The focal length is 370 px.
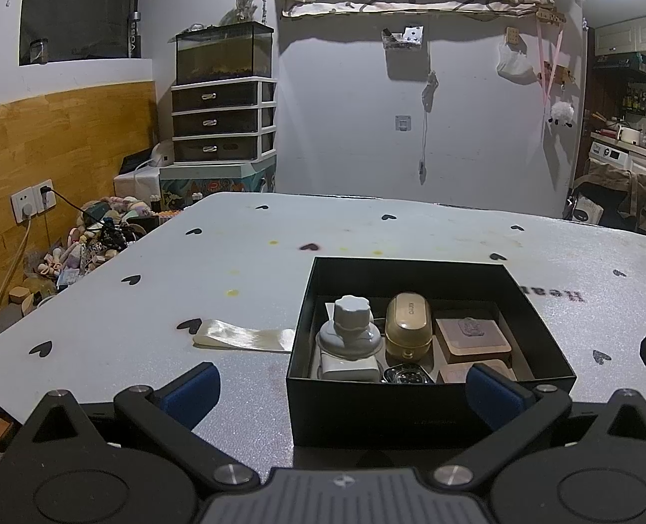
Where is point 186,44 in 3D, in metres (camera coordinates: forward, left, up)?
(1.058, 0.473, 0.745)

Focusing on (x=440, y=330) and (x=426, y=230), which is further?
(x=426, y=230)

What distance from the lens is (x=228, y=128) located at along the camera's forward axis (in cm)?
112.7

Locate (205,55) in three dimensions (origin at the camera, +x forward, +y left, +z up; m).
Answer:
(1.070, 0.400, 0.695)

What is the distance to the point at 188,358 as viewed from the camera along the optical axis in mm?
323

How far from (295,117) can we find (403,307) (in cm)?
112.6

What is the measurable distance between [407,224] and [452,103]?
75.0 centimetres

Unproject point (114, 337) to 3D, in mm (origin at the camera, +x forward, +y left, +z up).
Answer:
(344, 221, -76)

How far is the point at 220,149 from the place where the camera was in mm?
1158

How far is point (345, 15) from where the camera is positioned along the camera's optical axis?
1.079 metres

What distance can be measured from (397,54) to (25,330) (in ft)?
4.113

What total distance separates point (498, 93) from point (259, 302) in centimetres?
112.9

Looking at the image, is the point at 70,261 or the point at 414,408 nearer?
the point at 414,408

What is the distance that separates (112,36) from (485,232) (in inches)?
58.12

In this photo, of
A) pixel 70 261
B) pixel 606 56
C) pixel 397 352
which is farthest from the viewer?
pixel 606 56

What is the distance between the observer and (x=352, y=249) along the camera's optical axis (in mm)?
543

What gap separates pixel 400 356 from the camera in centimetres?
30.4

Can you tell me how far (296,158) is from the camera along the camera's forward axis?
1346mm

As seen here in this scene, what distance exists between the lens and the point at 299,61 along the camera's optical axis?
3.909 feet

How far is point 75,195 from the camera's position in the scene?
1003 mm

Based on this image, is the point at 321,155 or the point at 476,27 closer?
the point at 476,27

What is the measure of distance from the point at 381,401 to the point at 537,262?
0.423 m

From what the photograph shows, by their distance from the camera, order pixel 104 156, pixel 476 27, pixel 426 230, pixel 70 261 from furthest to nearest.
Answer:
1. pixel 104 156
2. pixel 476 27
3. pixel 70 261
4. pixel 426 230
